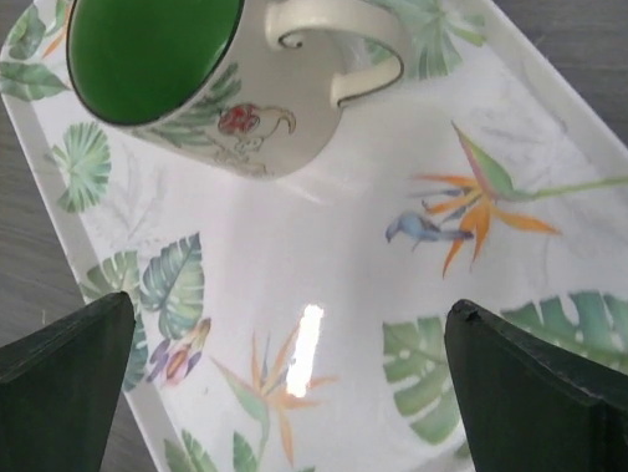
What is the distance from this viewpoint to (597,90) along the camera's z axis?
0.26 metres

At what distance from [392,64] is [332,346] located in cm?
15.1

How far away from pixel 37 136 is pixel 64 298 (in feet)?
0.43

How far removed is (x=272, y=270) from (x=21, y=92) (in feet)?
0.92

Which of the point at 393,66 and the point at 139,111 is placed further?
the point at 393,66

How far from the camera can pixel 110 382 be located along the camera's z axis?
0.13 m

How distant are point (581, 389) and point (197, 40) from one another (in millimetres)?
203

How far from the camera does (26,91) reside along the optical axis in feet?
1.43

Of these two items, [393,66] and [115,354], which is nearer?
[115,354]

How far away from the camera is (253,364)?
31.8cm

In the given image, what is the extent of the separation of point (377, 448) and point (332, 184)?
0.14 metres

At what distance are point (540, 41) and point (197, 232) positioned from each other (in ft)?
0.73

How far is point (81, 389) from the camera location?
0.11 metres

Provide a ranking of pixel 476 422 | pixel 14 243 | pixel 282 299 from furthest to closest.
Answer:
pixel 14 243
pixel 282 299
pixel 476 422

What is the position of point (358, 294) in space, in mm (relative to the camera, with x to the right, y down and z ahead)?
(24, 32, 295)

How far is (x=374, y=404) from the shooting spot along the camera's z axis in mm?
286

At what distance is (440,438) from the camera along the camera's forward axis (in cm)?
27.0

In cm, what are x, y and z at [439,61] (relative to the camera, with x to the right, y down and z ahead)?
(6.7, -9.3, 29.0)

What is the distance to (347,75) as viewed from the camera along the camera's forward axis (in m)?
0.29

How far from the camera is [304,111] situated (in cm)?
27.3

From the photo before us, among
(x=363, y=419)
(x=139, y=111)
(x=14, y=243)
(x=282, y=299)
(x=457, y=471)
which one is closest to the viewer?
(x=139, y=111)

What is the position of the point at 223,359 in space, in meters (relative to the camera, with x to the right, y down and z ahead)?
(-0.056, 0.076, 0.327)

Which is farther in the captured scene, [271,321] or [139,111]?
[271,321]
